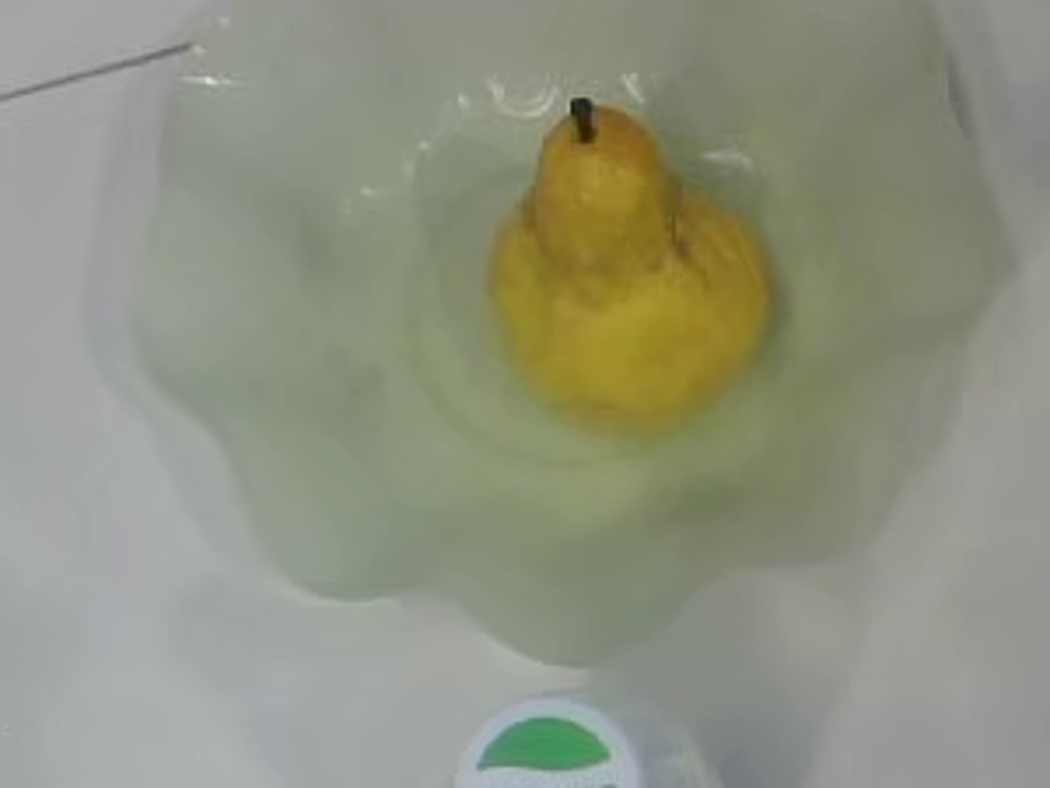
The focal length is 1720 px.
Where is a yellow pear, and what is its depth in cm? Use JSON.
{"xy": [628, 278], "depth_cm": 41.4}
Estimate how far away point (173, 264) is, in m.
0.447
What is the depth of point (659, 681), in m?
0.461
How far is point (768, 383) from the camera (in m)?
0.467
